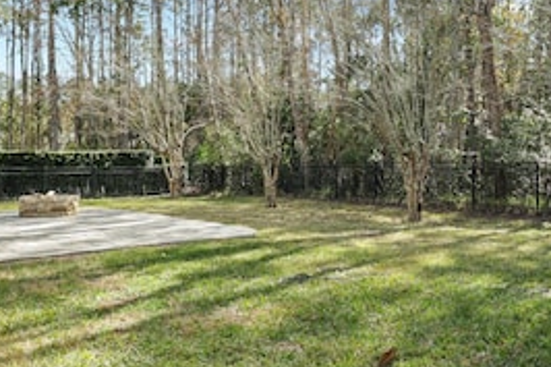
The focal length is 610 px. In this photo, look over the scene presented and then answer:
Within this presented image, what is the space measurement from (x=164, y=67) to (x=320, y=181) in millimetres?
6880

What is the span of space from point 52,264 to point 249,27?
9699 mm

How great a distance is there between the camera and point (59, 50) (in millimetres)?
27466

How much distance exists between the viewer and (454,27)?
10.6 metres

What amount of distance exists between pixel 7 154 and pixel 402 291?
1624 cm

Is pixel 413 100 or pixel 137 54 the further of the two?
pixel 137 54

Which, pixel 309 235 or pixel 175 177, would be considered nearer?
pixel 309 235

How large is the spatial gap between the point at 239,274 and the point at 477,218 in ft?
21.1

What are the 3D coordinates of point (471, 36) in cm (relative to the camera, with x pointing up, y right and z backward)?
(369, 492, -1453)

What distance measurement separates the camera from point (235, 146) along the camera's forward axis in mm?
18553

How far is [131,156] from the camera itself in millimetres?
21228

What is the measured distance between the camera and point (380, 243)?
851 centimetres

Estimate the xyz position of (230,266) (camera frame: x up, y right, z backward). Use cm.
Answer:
(-91, -45, -702)

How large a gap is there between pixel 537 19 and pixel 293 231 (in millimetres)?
7787

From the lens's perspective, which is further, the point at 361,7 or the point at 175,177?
the point at 175,177

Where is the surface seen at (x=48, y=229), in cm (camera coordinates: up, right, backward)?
(-73, -372, -1105)

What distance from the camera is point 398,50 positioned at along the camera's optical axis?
35.2 feet

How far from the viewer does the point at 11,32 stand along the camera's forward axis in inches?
1210

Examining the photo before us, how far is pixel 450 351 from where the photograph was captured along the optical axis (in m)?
3.84

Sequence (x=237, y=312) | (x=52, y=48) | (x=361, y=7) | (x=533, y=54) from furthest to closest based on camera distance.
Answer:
(x=52, y=48) > (x=533, y=54) > (x=361, y=7) > (x=237, y=312)

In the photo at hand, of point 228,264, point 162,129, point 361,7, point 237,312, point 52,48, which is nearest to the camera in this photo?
point 237,312

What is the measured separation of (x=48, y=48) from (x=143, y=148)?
7.33 m

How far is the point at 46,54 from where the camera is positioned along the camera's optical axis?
29.1 m
